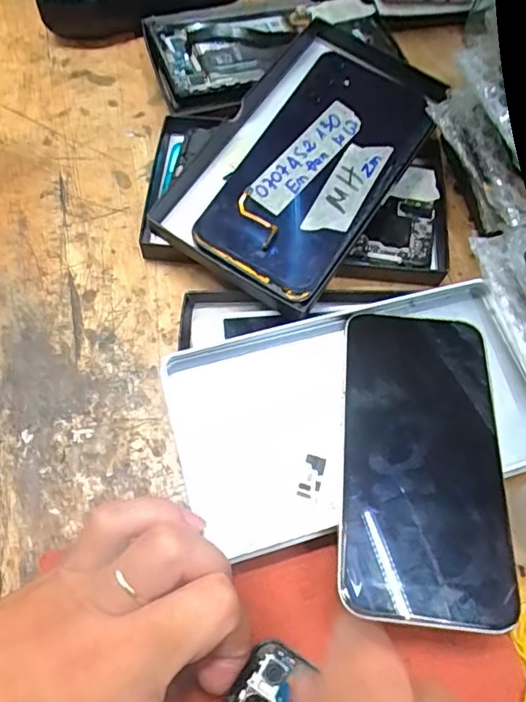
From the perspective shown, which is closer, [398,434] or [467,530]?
[467,530]

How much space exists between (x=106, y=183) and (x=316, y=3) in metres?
0.193

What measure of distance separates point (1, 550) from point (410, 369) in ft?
0.696

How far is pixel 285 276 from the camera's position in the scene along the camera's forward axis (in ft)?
0.936

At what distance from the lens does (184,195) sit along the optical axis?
1.011 feet

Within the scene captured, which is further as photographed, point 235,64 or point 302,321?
point 235,64

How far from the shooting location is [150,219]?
0.291 m

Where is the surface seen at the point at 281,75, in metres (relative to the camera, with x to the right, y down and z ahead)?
(0.011, -0.164, 0.320)

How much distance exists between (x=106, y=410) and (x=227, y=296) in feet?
0.292

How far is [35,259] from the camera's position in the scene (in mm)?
317

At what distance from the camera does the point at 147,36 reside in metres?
0.363

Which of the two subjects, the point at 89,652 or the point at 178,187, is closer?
the point at 89,652

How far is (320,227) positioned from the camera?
29.4 cm

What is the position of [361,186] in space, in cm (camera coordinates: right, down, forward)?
(5.5, -9.2, 30.0)

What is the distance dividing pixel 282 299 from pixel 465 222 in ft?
0.454

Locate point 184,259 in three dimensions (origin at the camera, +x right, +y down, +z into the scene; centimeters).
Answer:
(-4.6, -5.3, 31.4)

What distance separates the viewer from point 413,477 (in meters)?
0.232

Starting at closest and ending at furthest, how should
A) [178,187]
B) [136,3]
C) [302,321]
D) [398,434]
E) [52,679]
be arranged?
[52,679], [398,434], [302,321], [178,187], [136,3]

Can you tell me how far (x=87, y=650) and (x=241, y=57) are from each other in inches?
12.93

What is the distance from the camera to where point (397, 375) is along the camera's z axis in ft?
0.849

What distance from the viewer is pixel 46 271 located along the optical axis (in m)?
0.312

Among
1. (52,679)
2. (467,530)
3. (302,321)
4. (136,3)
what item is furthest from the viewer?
(136,3)

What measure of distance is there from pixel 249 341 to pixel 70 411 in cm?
10.0
